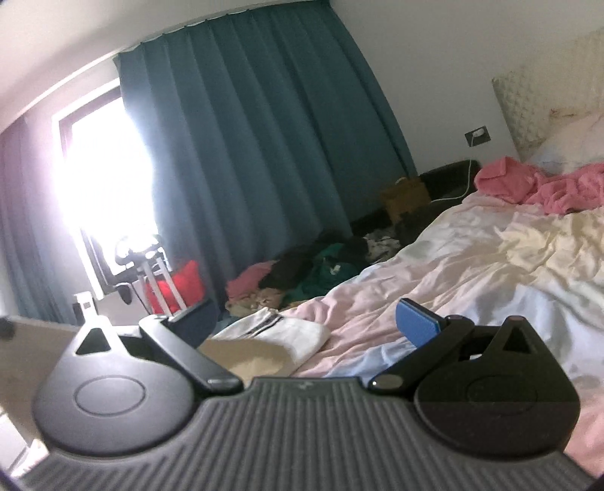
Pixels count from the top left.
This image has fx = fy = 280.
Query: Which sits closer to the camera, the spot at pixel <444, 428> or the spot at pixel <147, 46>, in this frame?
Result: the spot at pixel <444, 428>
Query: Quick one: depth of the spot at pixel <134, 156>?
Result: about 1.65 m
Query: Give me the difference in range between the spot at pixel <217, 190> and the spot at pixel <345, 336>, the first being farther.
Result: about 1.22 m
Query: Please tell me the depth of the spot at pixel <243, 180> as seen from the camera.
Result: about 1.75 m
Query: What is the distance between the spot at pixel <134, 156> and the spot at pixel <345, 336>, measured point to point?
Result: about 1.89 m
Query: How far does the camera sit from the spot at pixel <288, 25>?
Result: about 1.82 m
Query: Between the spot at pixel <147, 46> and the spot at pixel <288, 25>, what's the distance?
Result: about 1.15 m
